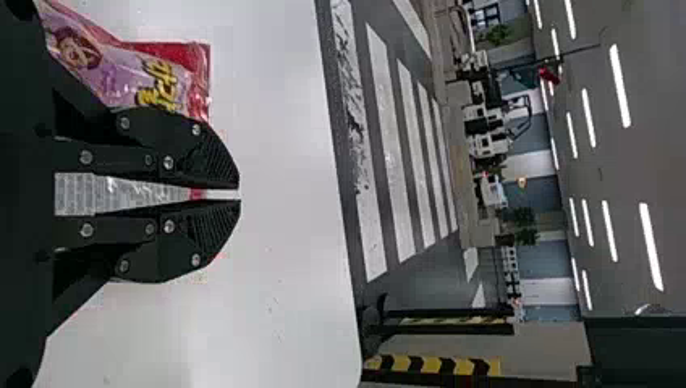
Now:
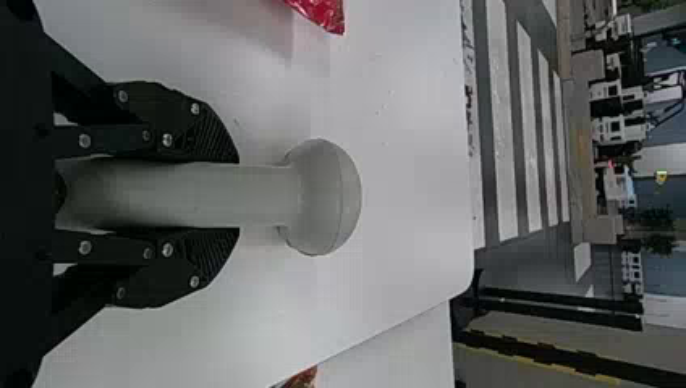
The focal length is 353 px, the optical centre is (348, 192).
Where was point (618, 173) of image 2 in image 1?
[491, 182]
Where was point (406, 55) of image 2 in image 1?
[281, 204]
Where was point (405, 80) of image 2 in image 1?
[281, 228]
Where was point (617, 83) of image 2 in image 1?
[482, 106]
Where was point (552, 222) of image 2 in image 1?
[443, 234]
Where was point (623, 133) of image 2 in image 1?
[491, 147]
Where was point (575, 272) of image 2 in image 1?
[466, 274]
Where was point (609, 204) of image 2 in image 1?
[487, 208]
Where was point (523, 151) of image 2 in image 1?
[413, 174]
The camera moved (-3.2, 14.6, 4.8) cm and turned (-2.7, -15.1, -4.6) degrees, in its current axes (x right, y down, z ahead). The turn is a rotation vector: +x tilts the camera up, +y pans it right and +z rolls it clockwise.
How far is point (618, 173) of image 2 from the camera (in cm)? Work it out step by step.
Match in image 1: (491, 182)
Lens distortion: small
Corrected for the turn = (491, 182) rotated by (2.7, 15.1, 4.6) degrees = (617, 180)
Parallax in y = 180 - 173 = 7 px, too small to triangulate
Estimated depth ≈ 747.8 cm
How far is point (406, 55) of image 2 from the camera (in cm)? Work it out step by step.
Match in image 1: (281, 204)
Lens distortion: small
Corrected for the turn = (281, 204) rotated by (2.7, 15.1, 4.6) degrees = (375, 186)
Parallax in y = 186 - 55 = 131 px
Pixels from centre = 186 - 192 = -6 px
Depth = (focal length · move down - pixels from centre · move ahead) / parallax = (353 · 14.6 - (-6) · 4.8) / 131 = (5153.8 - (-28.8)) / 131 = 5182.6 / 131 = 39.6 cm
